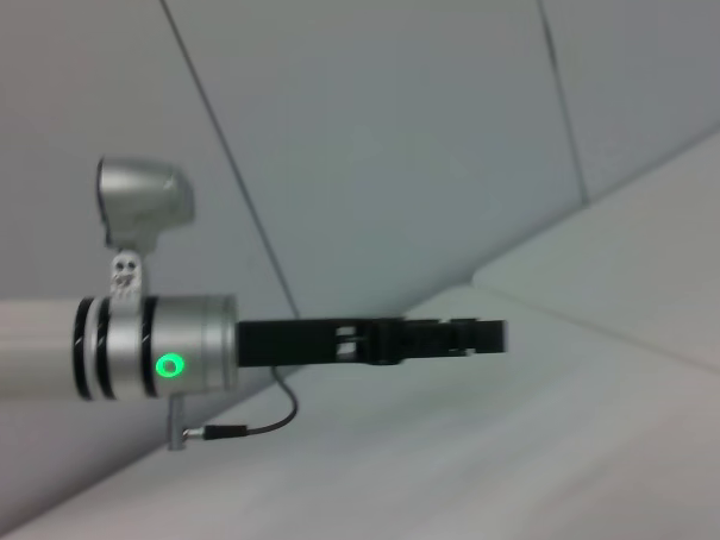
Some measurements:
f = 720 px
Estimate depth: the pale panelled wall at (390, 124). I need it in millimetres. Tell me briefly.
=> The z-distance from the camera to the pale panelled wall at (390, 124) is 759mm.
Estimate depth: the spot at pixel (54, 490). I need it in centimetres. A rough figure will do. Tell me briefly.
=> Looking through the camera, the spot at pixel (54, 490) is about 69cm away.
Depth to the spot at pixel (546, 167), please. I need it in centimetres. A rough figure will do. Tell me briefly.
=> The distance between the lens and the spot at pixel (546, 167) is 85cm.
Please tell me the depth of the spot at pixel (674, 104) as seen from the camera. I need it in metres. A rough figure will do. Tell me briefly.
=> Along the camera's viewing axis, the spot at pixel (674, 104) is 0.90m out.
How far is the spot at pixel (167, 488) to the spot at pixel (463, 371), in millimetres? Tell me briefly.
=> The 3D distance between the spot at pixel (167, 488) and the spot at pixel (463, 371) comes to 273mm.
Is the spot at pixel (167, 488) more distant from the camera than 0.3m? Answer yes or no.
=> Yes
